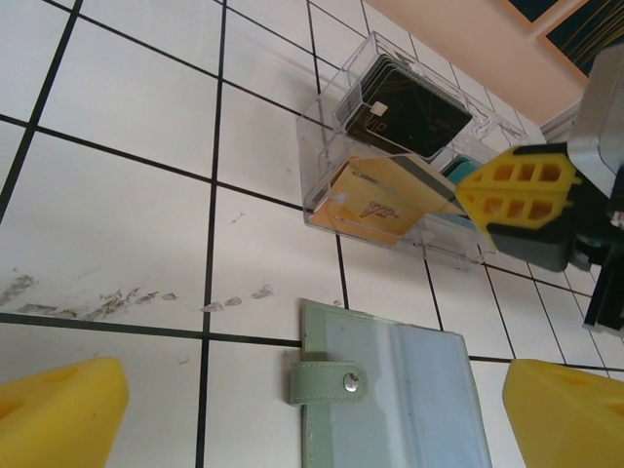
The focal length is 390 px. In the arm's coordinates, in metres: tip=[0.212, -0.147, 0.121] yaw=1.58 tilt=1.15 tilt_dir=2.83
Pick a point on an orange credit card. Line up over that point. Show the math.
Orange credit card: at (384, 195)
Spot straight below the gripper: (166, 427)
Error right in the picture: about 0.111 m
Error up in the picture: about 0.155 m
Picture right, in the arm's axes = (cos(yaw), sin(yaw)) = (cos(1.58), sin(1.58)) = (-0.009, 1.000)
Picture up, in the arm's axes = (-sin(yaw), cos(yaw)) = (-1.000, -0.009)
Move = error right * picture right + error up * picture up = 0.111 * (-0.009, 1.000) + 0.155 * (-1.000, -0.009) = (-0.156, 0.110) m
New position = tip + move = (0.212, -0.147) + (-0.156, 0.110) = (0.056, -0.037) m
Length of the move = sqrt((-0.156)^2 + 0.110^2) = 0.191 m
Already lined up (within 0.02 m)? 0.191 >= 0.02, so no
